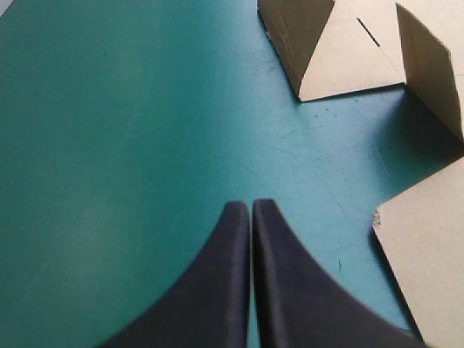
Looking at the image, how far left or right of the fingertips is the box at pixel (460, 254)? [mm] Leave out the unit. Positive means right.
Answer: 137
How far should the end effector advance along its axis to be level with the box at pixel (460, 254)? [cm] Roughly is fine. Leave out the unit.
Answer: 13
